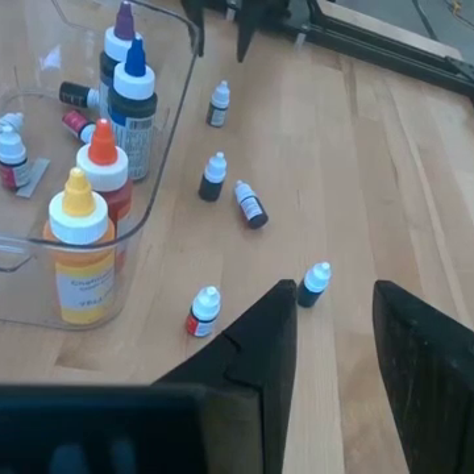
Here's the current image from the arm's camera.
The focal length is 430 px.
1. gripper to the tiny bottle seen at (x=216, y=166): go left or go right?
left
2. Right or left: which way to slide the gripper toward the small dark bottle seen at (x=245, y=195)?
left
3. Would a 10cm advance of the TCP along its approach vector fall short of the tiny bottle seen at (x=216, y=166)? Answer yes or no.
yes
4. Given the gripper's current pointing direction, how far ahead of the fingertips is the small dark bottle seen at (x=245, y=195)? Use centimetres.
26.5
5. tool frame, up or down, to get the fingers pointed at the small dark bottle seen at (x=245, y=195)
down
